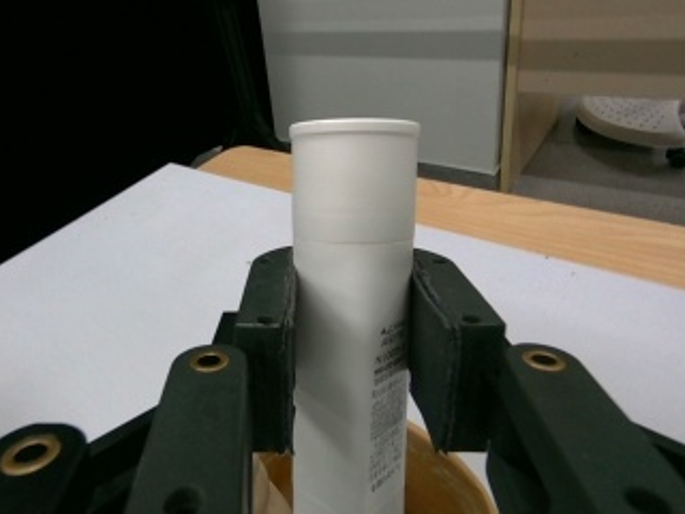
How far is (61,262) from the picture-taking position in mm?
389

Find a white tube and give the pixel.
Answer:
[352,311]

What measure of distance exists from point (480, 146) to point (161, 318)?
4.287ft

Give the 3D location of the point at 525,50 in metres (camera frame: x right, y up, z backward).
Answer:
(0.474, 0.539, -1.244)

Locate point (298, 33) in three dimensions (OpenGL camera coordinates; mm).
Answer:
(-151, 763, -1572)

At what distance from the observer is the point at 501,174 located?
1.47 m

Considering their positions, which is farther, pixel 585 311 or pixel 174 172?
pixel 174 172

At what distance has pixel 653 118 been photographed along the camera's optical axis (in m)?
1.51

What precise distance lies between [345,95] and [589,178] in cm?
81.4

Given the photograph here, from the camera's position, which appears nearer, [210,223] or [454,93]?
[210,223]

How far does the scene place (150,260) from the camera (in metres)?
0.37

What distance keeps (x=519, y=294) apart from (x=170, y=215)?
0.31m

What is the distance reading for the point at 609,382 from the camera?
0.23 metres

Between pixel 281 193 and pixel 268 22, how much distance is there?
1425 mm

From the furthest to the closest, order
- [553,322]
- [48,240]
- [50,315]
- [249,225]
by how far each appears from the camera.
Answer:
[48,240] → [249,225] → [50,315] → [553,322]

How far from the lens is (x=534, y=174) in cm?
155.2

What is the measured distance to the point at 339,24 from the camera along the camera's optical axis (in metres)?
1.48

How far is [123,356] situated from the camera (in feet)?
0.95
